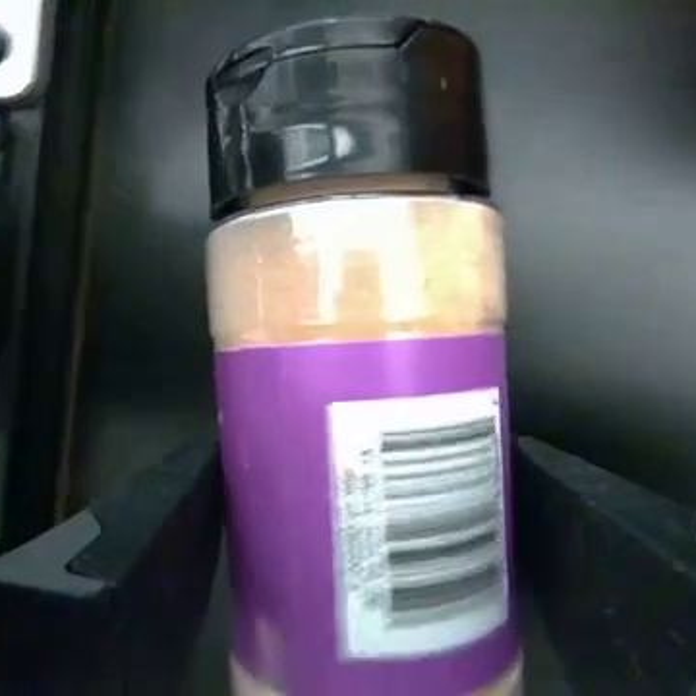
Q1. Where is the spice jar at (360, 331) vertically relative to where my hand is pointing, in the wrist camera image, in meters? Answer in JSON. Use signs: + is up.
A1. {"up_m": 0.030}

Q2. What distance is the spice jar at (360, 331) from the camera at, in meters? Answer in JSON.
A2. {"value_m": 0.083}

